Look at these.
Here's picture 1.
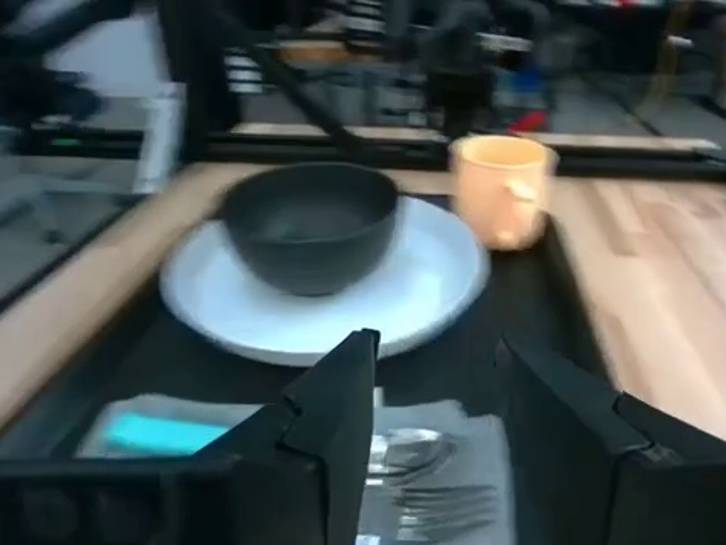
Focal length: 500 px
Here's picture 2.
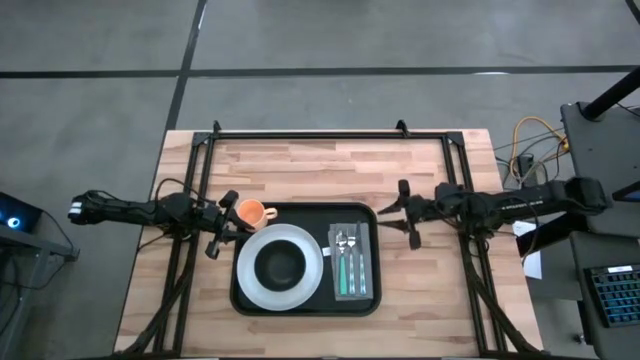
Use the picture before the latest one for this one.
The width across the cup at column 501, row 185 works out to 87 millimetres.
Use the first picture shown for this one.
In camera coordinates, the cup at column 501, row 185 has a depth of 429 millimetres.
